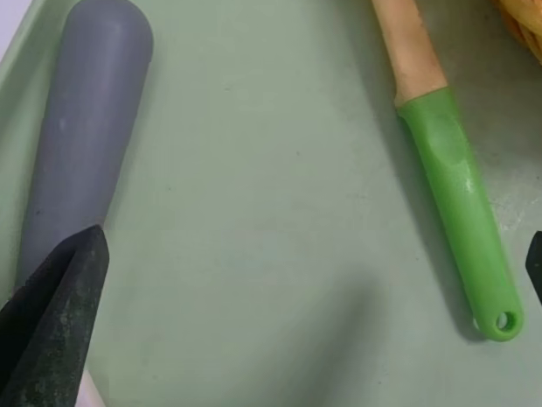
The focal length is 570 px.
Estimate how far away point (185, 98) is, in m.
0.169
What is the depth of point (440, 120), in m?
0.161
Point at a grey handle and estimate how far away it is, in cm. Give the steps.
Location: (104, 56)
Edges: (40, 134), (123, 154)
Size in pixels = √((123 - 40)² + (154 - 134)²) = 85 px
Real size ≈ 2.2 cm
Distance = focal length · real size / size in pixels = 570 · 2.2 / 85 = 14.8 cm
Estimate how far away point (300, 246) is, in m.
0.173
